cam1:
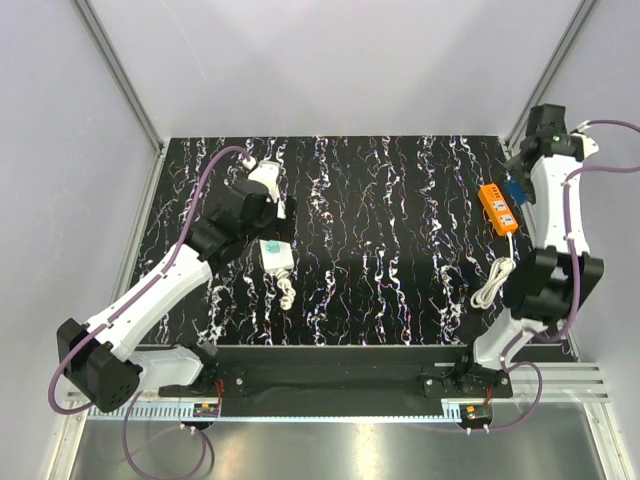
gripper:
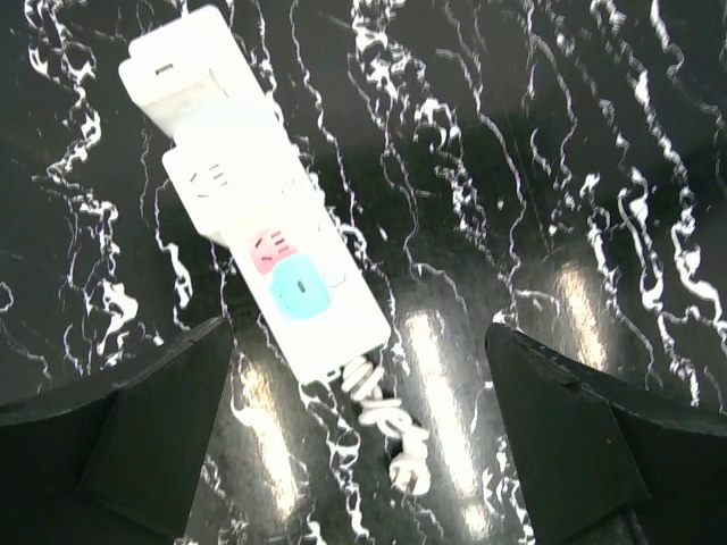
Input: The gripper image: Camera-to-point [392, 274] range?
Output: 0.364 m
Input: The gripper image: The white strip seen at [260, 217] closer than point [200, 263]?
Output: yes
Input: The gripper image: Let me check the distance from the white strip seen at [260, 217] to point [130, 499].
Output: 0.227 m
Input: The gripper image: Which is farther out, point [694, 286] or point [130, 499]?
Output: point [694, 286]
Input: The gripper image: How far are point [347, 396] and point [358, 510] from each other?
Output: 0.088 m
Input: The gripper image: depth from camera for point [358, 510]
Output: 0.345 m
